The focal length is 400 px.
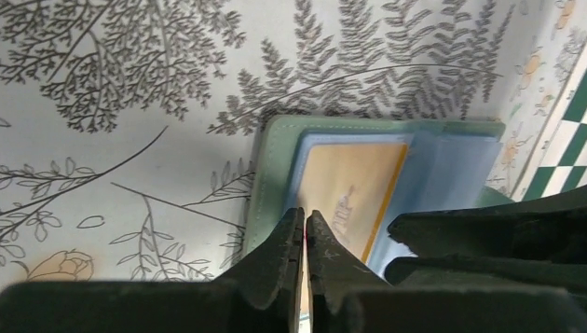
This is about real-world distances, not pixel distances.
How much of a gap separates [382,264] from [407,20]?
120mm

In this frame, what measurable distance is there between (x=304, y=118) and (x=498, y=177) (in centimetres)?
17.7

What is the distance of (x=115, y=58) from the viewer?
0.103 m

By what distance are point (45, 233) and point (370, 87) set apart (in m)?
0.120

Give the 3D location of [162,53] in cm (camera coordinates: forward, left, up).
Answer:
(10.9, 3.5, 3.0)

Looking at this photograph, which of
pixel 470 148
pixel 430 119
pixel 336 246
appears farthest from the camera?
pixel 470 148

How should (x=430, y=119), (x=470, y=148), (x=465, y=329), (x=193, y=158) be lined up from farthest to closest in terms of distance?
(x=470, y=148)
(x=430, y=119)
(x=193, y=158)
(x=465, y=329)

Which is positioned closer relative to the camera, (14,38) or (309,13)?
(14,38)

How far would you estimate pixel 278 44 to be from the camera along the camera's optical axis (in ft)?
0.417

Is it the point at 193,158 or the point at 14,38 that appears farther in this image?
the point at 193,158

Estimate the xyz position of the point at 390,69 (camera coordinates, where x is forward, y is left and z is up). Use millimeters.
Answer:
(159, -39, 39)

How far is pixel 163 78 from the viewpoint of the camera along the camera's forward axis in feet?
0.368

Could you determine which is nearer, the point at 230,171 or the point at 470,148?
the point at 230,171

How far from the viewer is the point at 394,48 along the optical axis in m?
0.156

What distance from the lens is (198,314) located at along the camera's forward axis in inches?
1.33

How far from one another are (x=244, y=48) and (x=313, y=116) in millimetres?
38

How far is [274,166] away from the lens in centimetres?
14.4

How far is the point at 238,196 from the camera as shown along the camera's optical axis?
0.145 meters

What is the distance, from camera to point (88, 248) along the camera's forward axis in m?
0.122

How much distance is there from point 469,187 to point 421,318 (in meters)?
0.214

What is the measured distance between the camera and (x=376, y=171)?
0.571ft

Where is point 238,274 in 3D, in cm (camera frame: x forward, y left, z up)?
(8.5, 1.2, -2.3)
